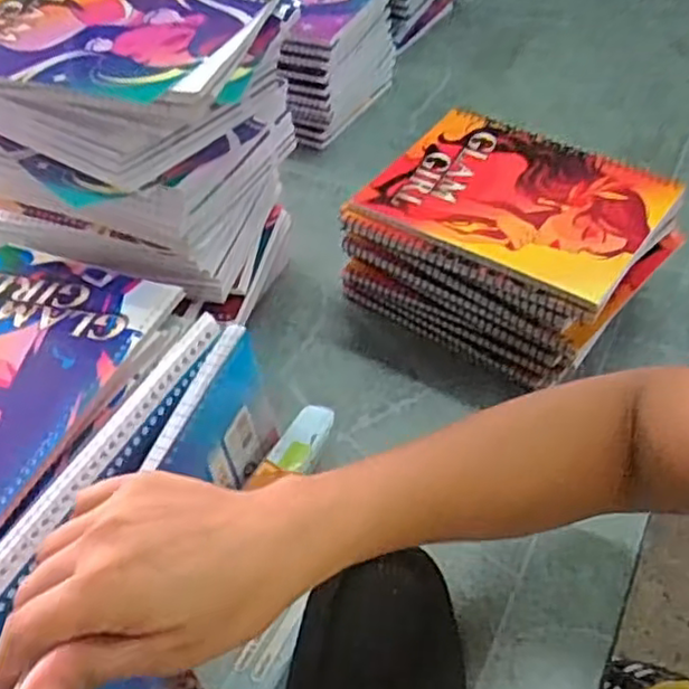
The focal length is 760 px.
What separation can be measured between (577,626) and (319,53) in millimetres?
574

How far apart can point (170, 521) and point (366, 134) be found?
0.613 m

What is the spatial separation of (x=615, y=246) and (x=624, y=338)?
116 millimetres

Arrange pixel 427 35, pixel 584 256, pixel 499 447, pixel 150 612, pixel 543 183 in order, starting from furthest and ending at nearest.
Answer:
pixel 427 35
pixel 543 183
pixel 584 256
pixel 499 447
pixel 150 612

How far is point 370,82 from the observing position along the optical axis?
841 mm

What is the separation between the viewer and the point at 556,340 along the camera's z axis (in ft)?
1.719

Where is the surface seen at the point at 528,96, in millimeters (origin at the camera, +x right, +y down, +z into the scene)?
(202, -272, 844)

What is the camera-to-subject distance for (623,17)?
3.400ft

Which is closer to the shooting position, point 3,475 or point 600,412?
point 600,412

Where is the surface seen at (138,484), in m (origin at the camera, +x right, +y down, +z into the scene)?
(-0.083, 0.057, 0.304)

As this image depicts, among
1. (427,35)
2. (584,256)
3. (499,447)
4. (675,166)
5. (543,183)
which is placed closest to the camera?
(499,447)

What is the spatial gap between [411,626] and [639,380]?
0.604ft

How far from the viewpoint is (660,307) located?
62.7 cm

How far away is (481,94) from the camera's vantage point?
851 mm

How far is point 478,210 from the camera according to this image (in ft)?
1.820

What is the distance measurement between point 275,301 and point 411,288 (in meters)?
0.122

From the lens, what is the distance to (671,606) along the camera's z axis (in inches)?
53.82

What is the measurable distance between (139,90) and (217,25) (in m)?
0.083

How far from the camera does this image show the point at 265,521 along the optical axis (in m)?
0.290

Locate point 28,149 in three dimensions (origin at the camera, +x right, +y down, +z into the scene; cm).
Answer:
(-21.0, -13.0, 51.0)

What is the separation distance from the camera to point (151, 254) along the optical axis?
1.774 ft

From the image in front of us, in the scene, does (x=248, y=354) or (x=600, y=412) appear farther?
(x=248, y=354)

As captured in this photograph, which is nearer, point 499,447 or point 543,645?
point 499,447
